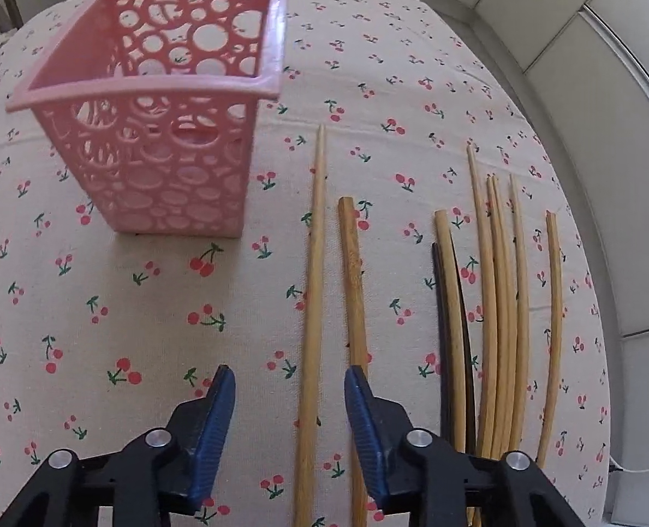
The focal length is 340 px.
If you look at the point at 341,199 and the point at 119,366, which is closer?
the point at 119,366

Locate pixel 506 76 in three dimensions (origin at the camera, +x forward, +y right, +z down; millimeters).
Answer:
(840, 592, -607)

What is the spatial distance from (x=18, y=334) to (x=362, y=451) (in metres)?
0.17

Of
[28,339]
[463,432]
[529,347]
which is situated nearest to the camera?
[28,339]

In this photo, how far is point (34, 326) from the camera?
0.386 ft

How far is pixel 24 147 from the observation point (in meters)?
0.14

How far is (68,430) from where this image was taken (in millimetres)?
107

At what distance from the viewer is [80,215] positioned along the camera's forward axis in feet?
0.47

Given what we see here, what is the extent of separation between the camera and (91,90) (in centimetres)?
6.2

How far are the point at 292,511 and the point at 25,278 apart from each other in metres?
0.18

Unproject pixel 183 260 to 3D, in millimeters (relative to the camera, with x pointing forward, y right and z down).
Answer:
(151, -67, -2)

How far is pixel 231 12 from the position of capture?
9.9 cm

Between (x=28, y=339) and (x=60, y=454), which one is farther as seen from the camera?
(x=28, y=339)

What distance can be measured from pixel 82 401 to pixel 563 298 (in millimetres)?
318

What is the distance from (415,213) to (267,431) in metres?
0.14

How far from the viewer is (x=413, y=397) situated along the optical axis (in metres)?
0.16

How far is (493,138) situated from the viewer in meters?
0.25
